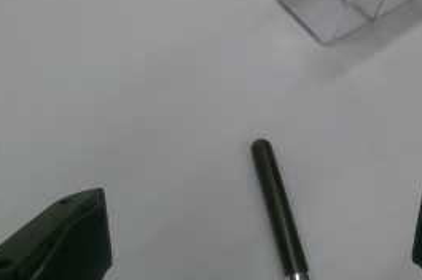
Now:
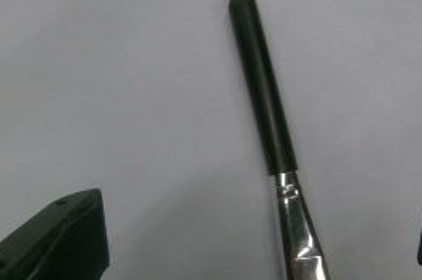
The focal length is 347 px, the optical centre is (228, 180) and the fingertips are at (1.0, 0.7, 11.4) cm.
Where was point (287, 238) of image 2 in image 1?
out of view
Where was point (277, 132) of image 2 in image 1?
[290, 239]
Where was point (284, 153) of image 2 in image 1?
[296, 255]
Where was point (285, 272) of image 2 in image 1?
out of view
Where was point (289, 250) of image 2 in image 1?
out of view
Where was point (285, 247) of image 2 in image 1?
out of view
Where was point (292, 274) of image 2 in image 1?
out of view
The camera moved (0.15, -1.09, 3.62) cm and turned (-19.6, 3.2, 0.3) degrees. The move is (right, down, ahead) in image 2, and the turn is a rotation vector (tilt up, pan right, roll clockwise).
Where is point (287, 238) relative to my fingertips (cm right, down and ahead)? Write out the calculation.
In image 1: out of view, so can't triangulate
Depth by eye ≈ 13.5 cm
Right of the camera = (x − centre x) × depth / focal length = (287 − 228) × 13.5 / 347 = 2.3 cm
Down from the camera = (y − centre y) × depth / focal length = (238 − 180) × 13.5 / 347 = 2.3 cm
From the fingertips = (right, down, depth) − fingertips = (2.3, 2.3, 13.5) − (1.0, 0.7, 11.4) = (1.3, 1.6, 2.1) cm
Between the fingers? no
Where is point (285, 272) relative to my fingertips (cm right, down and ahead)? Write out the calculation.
In image 1: out of view, so can't triangulate
Depth by eye ≈ 13.4 cm
Right of the camera = (x − centre x) × depth / focal length = (285 − 228) × 13.4 / 347 = 2.2 cm
Down from the camera = (y − centre y) × depth / focal length = (272 − 180) × 13.4 / 347 = 3.6 cm
From the fingertips = (right, down, depth) − fingertips = (2.2, 3.6, 13.4) − (1.0, 0.7, 11.4) = (1.2, 2.9, 2.0) cm
Between the fingers? no
